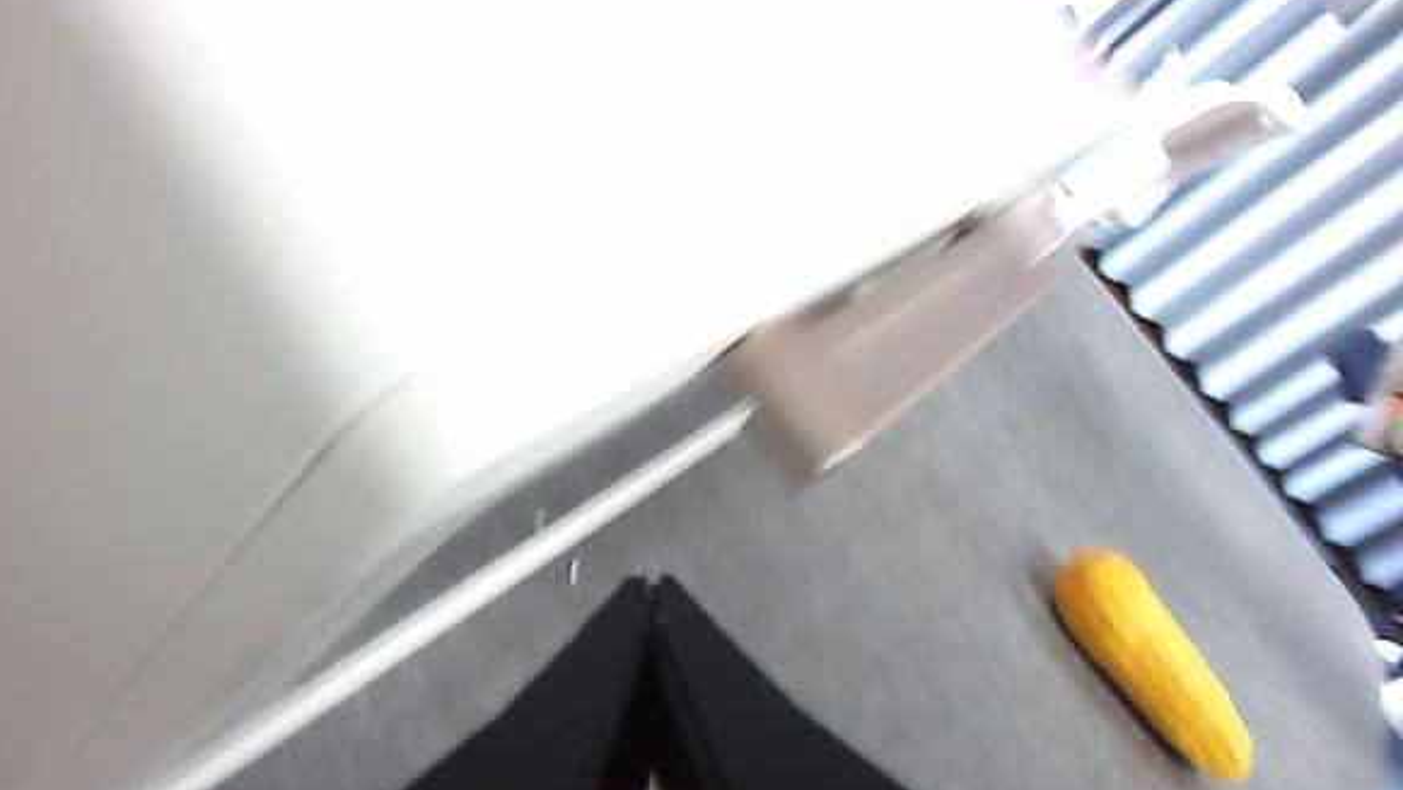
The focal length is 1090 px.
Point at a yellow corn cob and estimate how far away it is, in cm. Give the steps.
Pixel: (1155, 658)
Edge pixels: (1119, 695), (1193, 640)
Size in the image = √((1193 − 1119)² + (695 − 640)²) = 92 px
Physical size ≈ 4.7 cm
Distance = focal length × physical size / size in the image = 1090 × 4.7 / 92 = 55.7 cm
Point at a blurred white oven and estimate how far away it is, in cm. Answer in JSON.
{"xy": [344, 105], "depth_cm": 12.6}
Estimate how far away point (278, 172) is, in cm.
11.6
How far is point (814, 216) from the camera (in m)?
0.18
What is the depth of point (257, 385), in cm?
12.0
